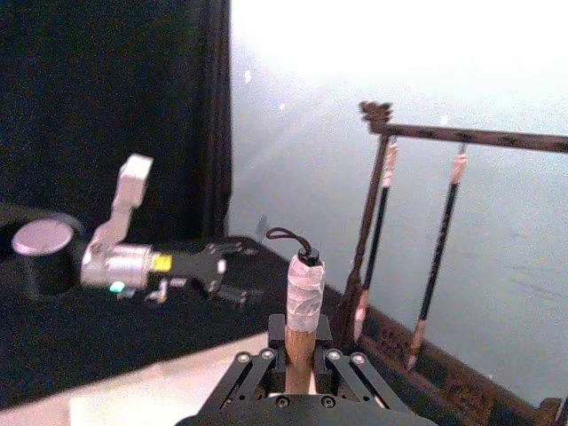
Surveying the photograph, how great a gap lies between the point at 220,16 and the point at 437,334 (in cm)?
99.5

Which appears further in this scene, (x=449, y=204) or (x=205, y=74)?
(x=205, y=74)

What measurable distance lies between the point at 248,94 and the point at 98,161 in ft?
1.45

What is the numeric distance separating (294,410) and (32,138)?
0.96 metres

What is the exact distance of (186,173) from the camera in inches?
42.01

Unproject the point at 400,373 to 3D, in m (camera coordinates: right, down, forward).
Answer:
(0.142, 0.191, 0.414)

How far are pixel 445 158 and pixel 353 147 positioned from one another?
0.19m

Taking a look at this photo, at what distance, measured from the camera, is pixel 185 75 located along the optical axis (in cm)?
100.2

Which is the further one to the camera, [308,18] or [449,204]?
[308,18]

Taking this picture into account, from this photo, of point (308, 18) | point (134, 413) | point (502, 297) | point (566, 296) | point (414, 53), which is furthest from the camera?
point (308, 18)

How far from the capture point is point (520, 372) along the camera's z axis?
464 millimetres

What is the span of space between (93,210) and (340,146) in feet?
2.20

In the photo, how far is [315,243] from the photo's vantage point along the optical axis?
31.45 inches

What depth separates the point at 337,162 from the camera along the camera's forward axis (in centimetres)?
72.1

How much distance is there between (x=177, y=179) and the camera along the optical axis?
105.3cm

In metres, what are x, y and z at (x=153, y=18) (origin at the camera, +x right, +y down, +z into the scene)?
(-0.341, -0.517, 0.917)

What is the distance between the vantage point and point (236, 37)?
102.4cm

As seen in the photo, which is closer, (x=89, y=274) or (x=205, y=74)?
(x=89, y=274)

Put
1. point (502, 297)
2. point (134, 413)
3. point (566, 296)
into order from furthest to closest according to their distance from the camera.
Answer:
point (502, 297)
point (566, 296)
point (134, 413)

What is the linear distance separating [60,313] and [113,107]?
562mm

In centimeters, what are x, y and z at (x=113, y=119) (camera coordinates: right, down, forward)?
(-44.2, -24.6, 90.9)

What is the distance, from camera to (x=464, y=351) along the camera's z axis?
20.69 inches

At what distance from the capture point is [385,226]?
0.64 metres
